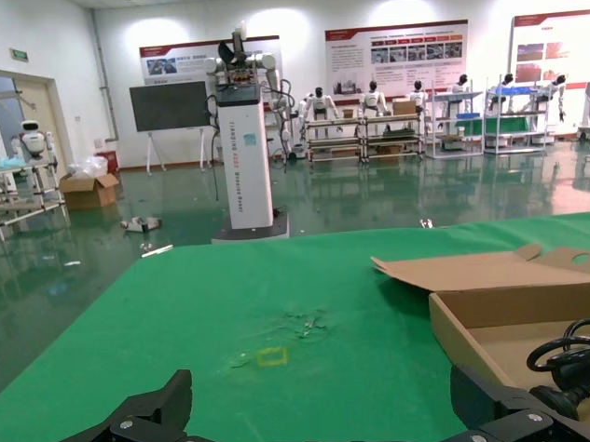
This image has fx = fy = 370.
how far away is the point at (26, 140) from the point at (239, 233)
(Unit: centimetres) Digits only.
346.2
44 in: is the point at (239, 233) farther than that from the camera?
yes
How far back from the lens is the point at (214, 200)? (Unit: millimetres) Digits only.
4646
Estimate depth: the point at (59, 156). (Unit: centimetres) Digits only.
586.9
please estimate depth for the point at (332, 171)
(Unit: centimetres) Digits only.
535.3
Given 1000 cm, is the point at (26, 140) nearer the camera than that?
yes
